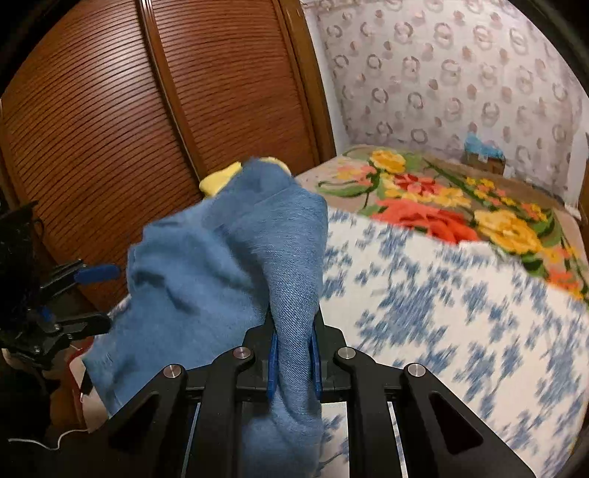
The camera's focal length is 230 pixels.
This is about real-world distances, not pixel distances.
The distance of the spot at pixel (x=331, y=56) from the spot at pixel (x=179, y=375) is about 2.37m.
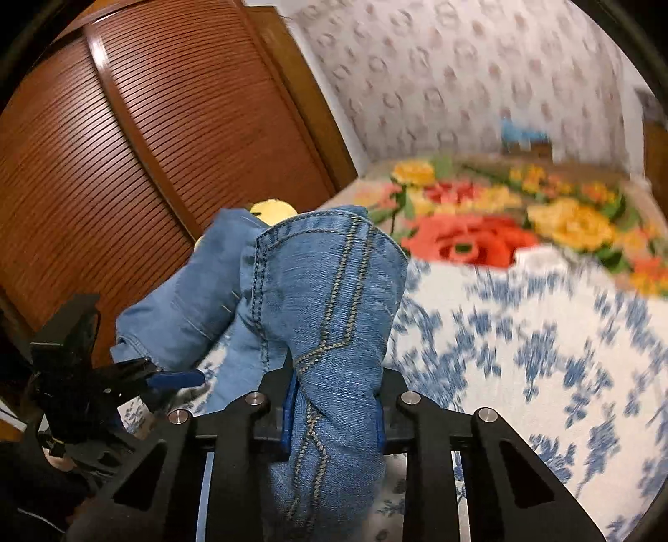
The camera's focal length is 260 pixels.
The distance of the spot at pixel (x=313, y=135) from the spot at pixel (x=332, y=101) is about 1.08m.
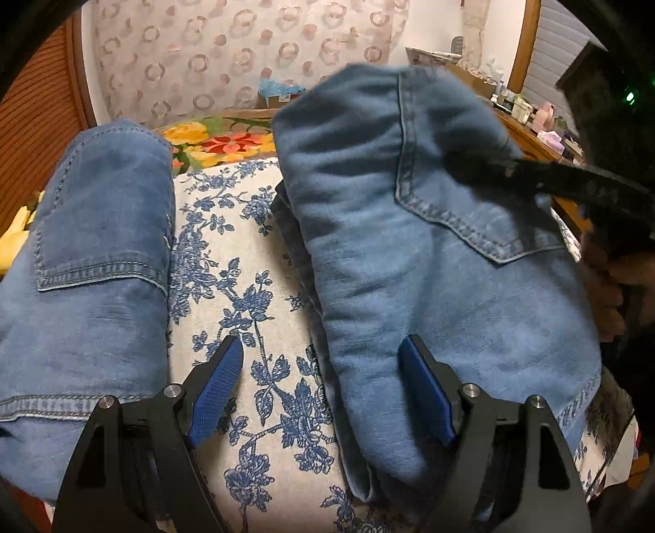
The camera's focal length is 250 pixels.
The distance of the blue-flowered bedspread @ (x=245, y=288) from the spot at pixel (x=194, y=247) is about 0.05m.
